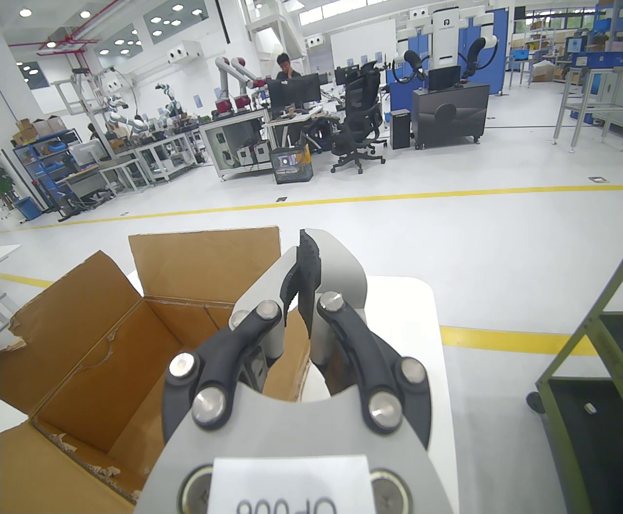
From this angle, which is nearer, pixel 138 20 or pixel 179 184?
pixel 179 184

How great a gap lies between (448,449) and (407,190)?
7.502ft

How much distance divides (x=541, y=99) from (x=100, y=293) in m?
7.031

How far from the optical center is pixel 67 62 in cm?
521.0

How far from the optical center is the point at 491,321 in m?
1.026

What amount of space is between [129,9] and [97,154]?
149.00 inches

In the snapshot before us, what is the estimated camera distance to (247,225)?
2349 millimetres

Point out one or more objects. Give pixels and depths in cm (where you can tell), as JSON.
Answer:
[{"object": "box", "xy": [97, 351], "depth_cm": 36.4}, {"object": "dark cart", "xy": [578, 414]}]

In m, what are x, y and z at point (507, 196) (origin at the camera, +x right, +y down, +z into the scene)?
(1.689, -0.445, 1.795)

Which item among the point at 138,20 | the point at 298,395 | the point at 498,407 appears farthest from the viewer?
the point at 138,20

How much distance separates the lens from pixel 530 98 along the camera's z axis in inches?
167.44

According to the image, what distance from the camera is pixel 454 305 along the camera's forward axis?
114.1cm

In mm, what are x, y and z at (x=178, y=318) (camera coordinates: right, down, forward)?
(-234, 128, 440)

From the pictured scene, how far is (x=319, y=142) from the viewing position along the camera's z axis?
3915 millimetres

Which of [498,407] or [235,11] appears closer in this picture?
[498,407]

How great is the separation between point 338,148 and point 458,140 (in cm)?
164.1

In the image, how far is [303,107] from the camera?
11.238ft

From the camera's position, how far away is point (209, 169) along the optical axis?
4.701 m
